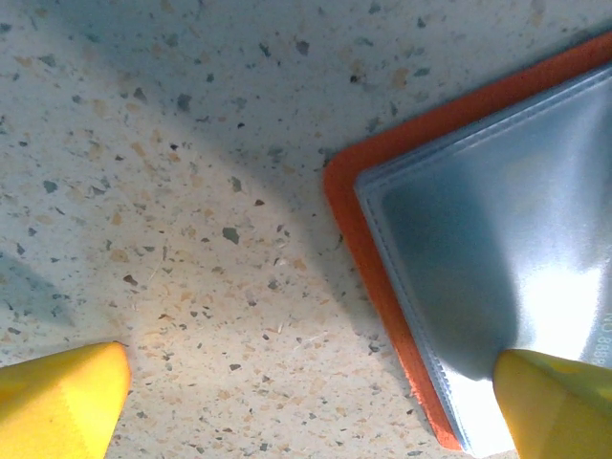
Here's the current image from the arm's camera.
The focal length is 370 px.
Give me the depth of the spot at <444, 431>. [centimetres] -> Approx. 11.1 centimetres
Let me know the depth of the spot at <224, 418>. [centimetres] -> Approx. 11.0 centimetres
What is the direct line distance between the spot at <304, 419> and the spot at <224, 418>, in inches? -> Approx. 0.9 inches
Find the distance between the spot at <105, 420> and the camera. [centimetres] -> Approx. 8.3 centimetres
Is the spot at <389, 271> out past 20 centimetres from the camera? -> No
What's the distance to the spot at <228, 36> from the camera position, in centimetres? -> Approx. 6.5 centimetres
